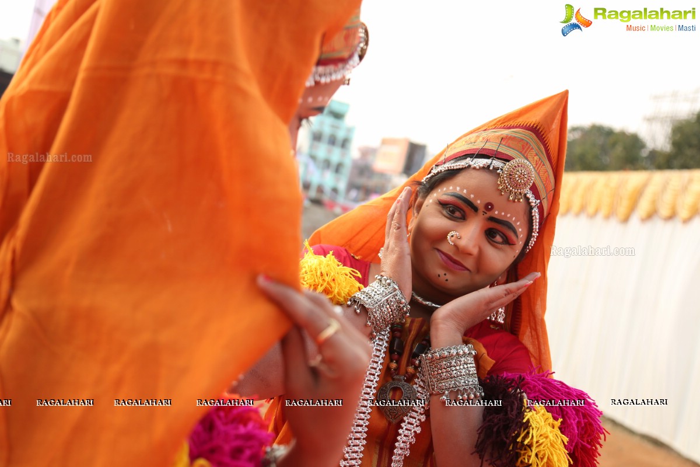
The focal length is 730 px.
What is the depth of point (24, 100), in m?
0.531
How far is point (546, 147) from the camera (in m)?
0.948
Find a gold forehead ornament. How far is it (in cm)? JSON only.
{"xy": [515, 179], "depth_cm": 88.5}
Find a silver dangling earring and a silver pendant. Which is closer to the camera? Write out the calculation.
Silver dangling earring: at (497, 313), depth ≈ 96.0 cm
Silver pendant: at (387, 400), depth ≈ 83.0 cm
Compare the depths: 83.0 < 96.0
Closer to the camera: silver pendant
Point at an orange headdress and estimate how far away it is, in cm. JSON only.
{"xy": [501, 143], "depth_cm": 92.3}
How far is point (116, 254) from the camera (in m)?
0.511
